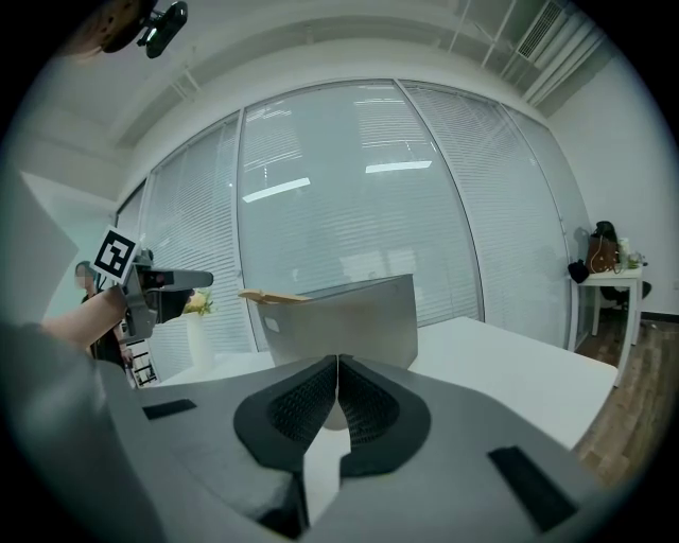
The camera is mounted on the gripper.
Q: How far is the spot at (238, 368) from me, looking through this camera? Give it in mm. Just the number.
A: 490
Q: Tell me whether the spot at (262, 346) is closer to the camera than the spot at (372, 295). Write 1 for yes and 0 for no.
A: 0
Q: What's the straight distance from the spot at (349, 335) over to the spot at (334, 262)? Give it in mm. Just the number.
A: 440
